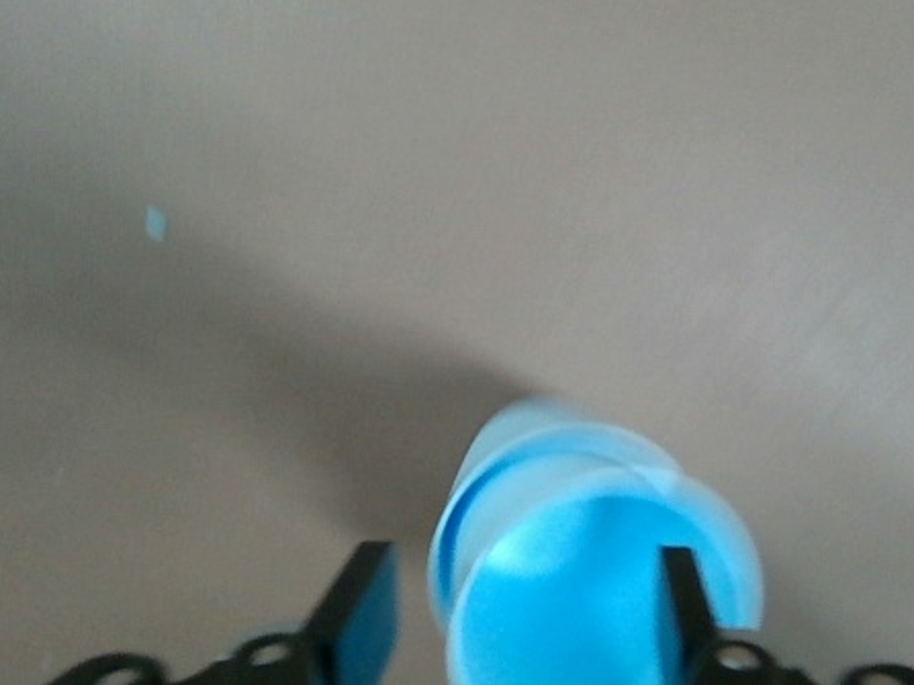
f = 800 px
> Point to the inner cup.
(x=581, y=632)
